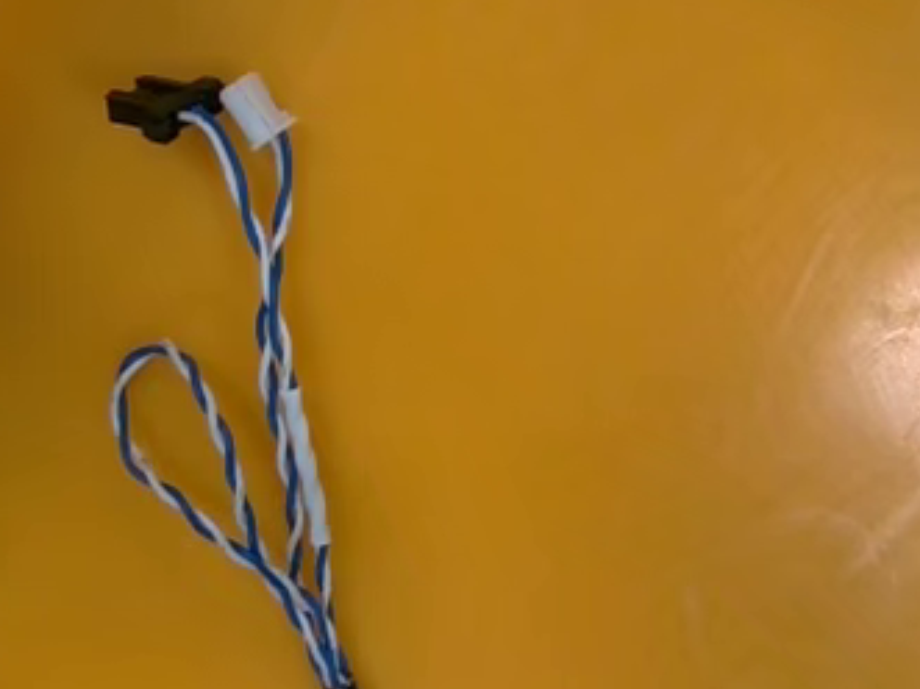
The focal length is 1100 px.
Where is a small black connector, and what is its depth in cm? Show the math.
Location: (157, 109)
Endpoints: (109, 109), (220, 109)
Apparent span = 220 − 109 = 111 px
Actual span ≈ 1.3 cm
Depth = focal length × actual span ÷ apparent span = 1100 × 1.3 ÷ 111 = 12.9 cm
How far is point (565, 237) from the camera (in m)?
0.15
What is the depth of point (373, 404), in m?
0.15
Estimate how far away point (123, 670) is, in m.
0.16
